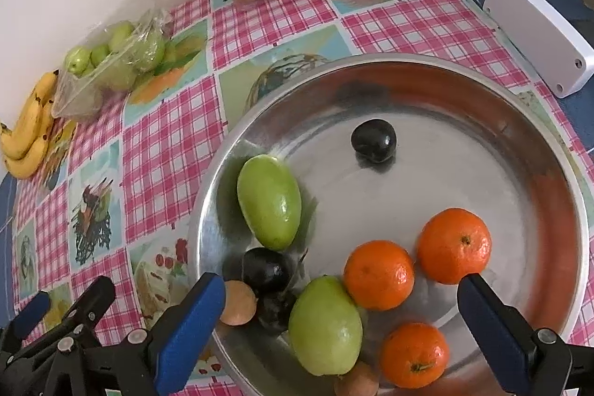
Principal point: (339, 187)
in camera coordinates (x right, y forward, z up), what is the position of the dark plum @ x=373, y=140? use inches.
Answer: (0.8, 6.5, 1.2)
